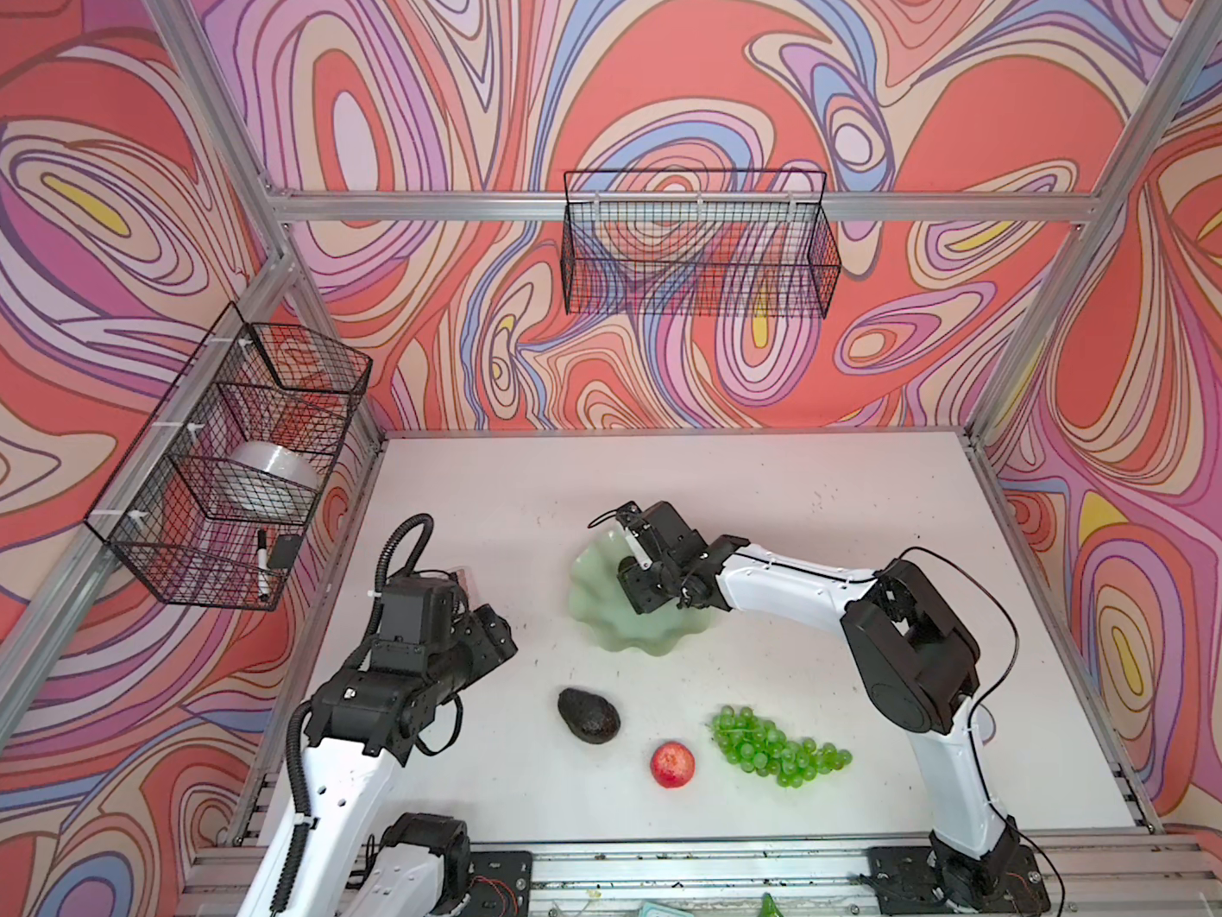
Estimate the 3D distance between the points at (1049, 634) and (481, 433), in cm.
105.1
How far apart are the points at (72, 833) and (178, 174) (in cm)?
72.6
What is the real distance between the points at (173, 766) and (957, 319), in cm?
131.2
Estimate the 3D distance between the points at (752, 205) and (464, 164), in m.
0.412
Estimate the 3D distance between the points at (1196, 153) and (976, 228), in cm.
26.1
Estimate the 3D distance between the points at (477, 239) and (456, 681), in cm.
67.9
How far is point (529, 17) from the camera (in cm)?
77.5
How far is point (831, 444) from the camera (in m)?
1.263
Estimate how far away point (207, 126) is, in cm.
80.4
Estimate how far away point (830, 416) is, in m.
1.269
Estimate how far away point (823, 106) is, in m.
0.857
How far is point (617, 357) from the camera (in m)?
1.156
